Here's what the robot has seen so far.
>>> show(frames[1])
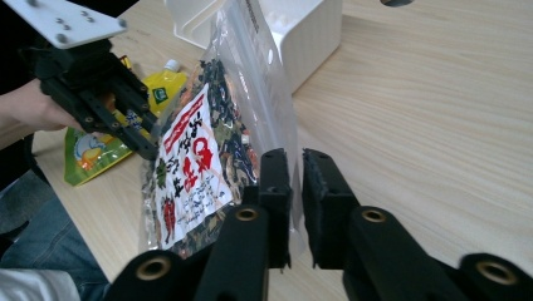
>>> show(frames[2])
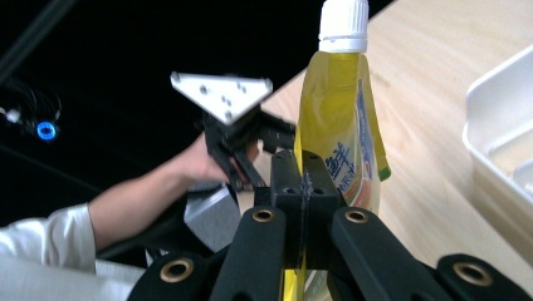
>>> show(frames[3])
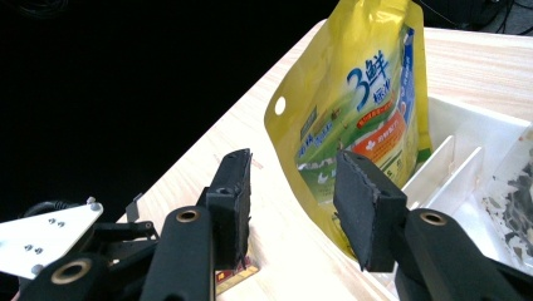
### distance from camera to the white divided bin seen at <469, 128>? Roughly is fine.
approx. 21 cm

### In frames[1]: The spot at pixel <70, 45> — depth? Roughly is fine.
approx. 22 cm

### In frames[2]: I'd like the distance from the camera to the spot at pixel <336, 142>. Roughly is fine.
approx. 14 cm

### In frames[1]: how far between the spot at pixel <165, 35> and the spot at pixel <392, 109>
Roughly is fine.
approx. 44 cm

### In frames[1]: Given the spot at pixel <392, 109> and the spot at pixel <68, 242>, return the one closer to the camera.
the spot at pixel <392, 109>

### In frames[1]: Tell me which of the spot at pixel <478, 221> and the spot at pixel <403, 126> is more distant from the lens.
the spot at pixel <403, 126>

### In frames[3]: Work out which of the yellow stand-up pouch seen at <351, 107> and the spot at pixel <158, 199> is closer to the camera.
the yellow stand-up pouch seen at <351, 107>

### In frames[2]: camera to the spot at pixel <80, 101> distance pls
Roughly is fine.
approx. 100 cm

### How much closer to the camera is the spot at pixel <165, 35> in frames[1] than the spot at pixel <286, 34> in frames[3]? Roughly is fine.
62 cm

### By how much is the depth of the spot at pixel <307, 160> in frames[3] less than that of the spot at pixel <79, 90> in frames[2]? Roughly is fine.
84 cm

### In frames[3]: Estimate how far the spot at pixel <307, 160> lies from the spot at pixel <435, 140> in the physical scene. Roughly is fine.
approx. 17 cm

